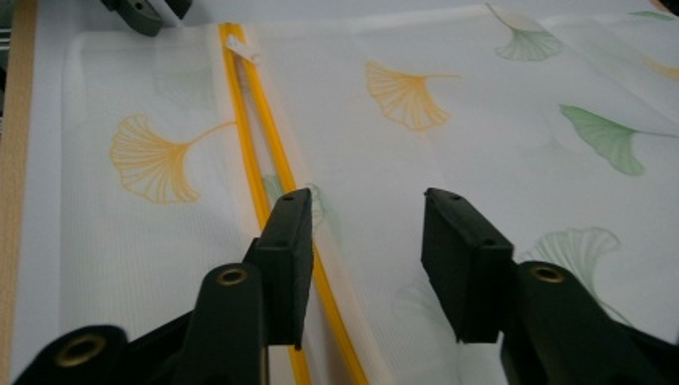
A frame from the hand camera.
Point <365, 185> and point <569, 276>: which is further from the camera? point <365, 185>
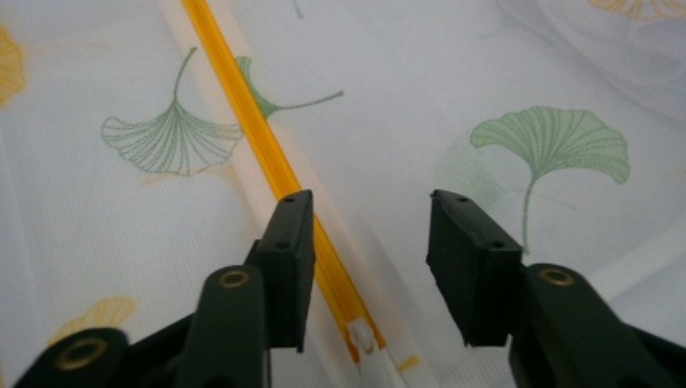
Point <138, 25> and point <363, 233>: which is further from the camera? point <138, 25>
